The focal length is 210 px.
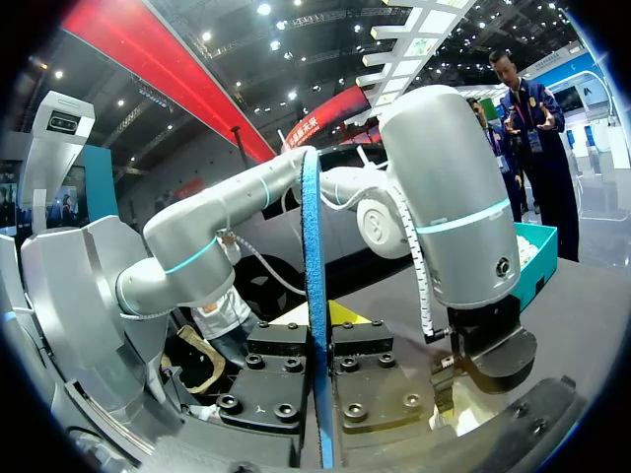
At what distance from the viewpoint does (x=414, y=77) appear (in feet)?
17.746

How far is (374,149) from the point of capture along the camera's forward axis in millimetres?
2493

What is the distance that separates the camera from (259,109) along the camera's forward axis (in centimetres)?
574.3

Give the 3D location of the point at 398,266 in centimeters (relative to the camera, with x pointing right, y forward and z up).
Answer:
(107.3, 267.3, -54.2)

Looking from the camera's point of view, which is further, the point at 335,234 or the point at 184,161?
the point at 184,161

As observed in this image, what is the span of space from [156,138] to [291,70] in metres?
4.494

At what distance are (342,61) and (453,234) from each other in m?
6.715

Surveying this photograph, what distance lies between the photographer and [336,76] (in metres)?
5.261

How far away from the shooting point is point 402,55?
450.0 cm

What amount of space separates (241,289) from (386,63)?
24.008 ft

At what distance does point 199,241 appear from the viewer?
1.024 ft

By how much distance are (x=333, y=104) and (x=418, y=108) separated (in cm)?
631.5

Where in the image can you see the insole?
(313,297)

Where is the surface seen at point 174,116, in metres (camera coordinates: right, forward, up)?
(-4.142, 4.255, 3.127)

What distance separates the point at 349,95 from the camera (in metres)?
5.405

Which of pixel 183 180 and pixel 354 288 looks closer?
pixel 354 288

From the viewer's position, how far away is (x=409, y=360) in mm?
424

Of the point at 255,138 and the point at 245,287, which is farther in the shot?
the point at 255,138
